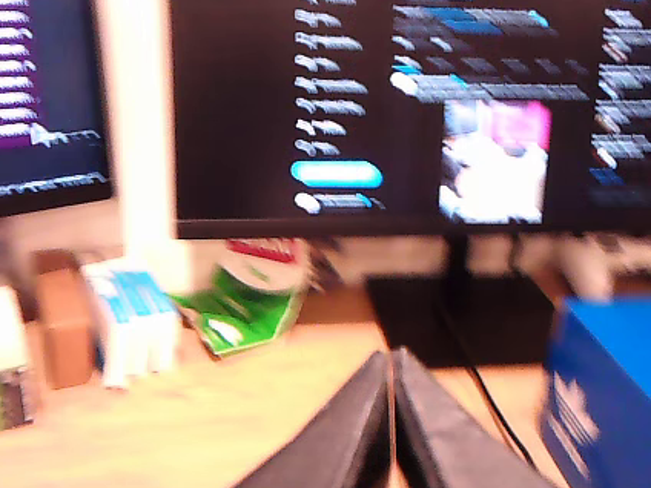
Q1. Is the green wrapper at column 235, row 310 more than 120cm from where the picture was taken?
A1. no

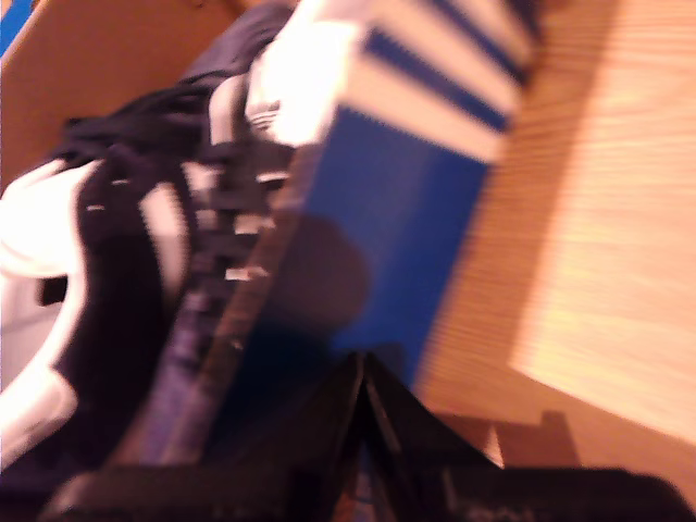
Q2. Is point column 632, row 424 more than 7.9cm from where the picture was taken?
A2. yes

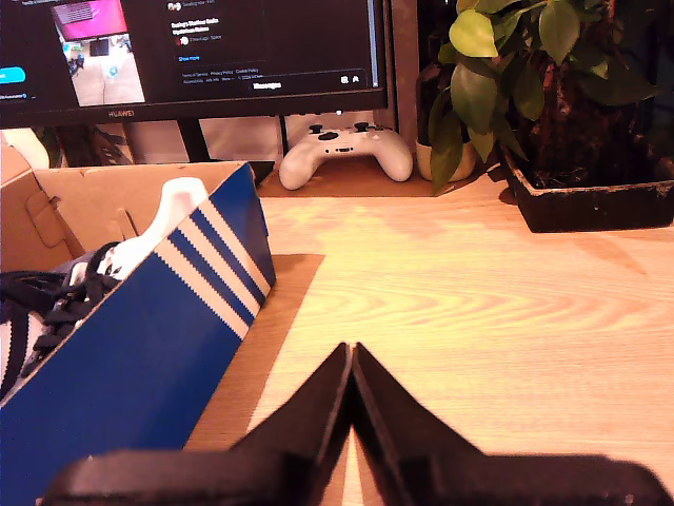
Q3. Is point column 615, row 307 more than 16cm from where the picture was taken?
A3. yes

